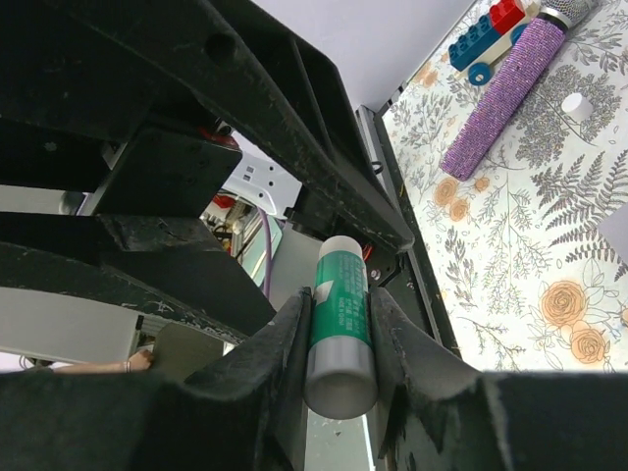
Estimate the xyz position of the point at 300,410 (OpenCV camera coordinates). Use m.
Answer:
(-0.003, 0.044, 0.107)

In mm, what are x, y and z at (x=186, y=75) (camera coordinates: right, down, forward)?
(-31, -39, 106)

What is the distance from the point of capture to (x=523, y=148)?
0.44m

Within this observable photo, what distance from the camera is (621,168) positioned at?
1.105ft

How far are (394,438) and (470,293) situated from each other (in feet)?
1.24

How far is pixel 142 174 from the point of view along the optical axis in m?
0.15

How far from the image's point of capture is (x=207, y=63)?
10.6 centimetres

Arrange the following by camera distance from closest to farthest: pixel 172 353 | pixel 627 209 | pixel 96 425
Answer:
pixel 96 425
pixel 627 209
pixel 172 353

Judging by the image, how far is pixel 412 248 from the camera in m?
0.54

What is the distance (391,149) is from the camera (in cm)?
67.0

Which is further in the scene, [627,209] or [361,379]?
[627,209]

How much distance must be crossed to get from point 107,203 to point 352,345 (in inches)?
4.04

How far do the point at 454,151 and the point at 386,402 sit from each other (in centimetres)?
42.9

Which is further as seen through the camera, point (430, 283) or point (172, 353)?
point (172, 353)

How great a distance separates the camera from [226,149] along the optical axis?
6.60 inches

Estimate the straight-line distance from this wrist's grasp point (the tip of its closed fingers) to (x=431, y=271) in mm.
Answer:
369

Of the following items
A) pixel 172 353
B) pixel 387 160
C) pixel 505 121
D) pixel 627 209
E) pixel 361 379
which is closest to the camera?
pixel 361 379

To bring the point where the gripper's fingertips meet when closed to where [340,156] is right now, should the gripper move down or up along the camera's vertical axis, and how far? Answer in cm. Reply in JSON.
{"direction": "up", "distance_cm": 4.7}

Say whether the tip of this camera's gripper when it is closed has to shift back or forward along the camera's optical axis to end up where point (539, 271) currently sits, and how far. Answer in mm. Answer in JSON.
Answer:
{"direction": "forward", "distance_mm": 222}

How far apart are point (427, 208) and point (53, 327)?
6.992ft

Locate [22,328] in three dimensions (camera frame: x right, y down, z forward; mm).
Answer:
(-1327, 424, 2014)

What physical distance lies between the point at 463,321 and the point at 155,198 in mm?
352

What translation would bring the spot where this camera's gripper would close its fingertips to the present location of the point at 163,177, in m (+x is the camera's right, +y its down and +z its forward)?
(-0.065, -0.042, 0.012)

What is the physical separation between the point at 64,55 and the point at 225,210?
107.3 centimetres

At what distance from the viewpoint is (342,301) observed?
0.13 metres

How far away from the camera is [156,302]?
145 mm

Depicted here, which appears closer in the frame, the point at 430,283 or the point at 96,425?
the point at 96,425
